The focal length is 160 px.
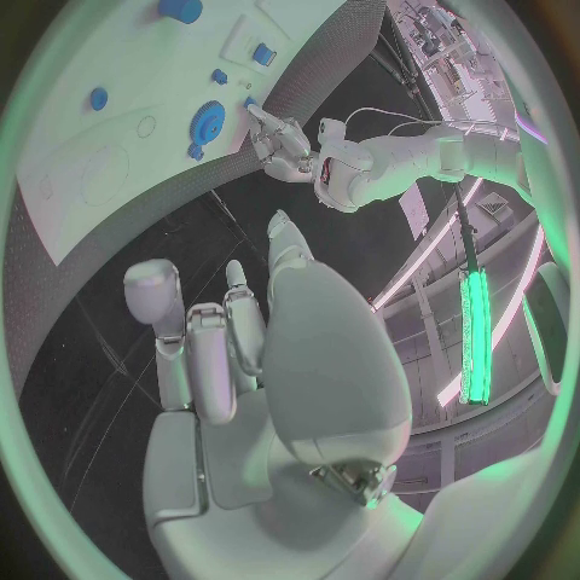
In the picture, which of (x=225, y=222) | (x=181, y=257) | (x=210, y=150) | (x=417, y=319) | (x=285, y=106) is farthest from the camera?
(x=417, y=319)

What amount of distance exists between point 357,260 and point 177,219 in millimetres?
1125

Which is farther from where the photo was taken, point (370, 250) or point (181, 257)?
point (370, 250)

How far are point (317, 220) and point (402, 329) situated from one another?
246.9 cm

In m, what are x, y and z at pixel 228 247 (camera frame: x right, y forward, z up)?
(-0.333, 0.927, 0.197)

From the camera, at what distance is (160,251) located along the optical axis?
64.4 cm

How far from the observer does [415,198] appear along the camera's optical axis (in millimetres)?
904

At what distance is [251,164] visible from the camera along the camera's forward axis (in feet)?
1.683

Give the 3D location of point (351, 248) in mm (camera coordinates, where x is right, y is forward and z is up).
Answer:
(450, 1038, 217)

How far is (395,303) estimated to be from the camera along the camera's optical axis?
2.544 metres

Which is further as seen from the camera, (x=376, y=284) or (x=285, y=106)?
(x=376, y=284)

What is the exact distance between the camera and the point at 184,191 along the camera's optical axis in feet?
0.960

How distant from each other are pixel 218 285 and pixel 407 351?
10.008ft

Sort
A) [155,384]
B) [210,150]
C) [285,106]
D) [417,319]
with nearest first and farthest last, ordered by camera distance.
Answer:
[210,150] → [285,106] → [155,384] → [417,319]

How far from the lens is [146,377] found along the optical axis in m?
0.509

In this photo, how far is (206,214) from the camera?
0.840 metres

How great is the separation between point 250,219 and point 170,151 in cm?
85.3

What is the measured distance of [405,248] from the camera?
1.007 metres

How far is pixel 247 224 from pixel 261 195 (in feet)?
0.580

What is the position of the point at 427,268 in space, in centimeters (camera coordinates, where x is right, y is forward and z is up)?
(273.3, 240.8, 29.6)

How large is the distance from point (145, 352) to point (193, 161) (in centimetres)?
66.8

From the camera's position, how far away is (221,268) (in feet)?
2.869

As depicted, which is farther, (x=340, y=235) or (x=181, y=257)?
(x=340, y=235)
